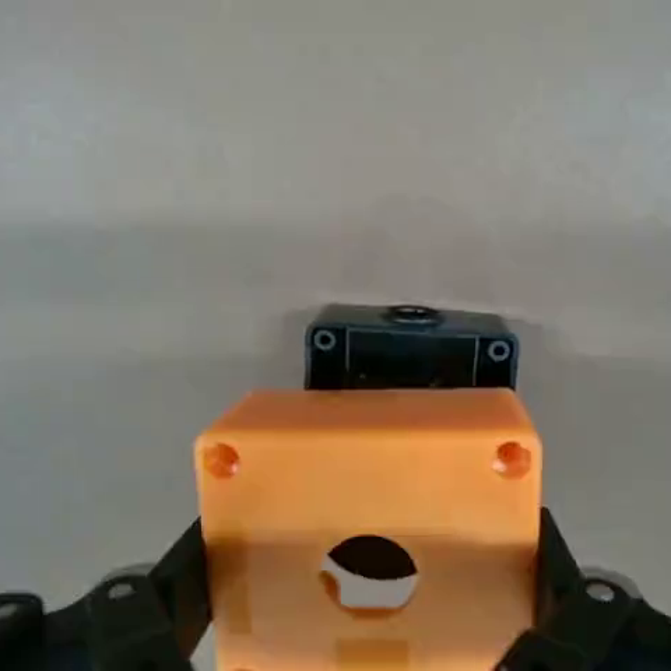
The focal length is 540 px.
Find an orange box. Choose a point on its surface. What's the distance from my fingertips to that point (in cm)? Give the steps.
Where the fingertips would meet: at (381, 519), depth ≈ 15.6 cm
Orange box: at (372, 516), depth ≈ 11.9 cm
Ahead = object depth - fingertip depth = 11.9 - 15.6 = -3.7 cm
Right of the fingertips ≈ 0.0 cm
Down from the fingertips ≈ -1.2 cm
Distance = √(ahead² + right² + down²) = √((-3.7)² + 0.0² + (-1.2)²) = 3.9 cm
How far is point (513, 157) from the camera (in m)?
0.191
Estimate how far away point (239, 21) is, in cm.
18.1
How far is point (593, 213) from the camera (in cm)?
19.6
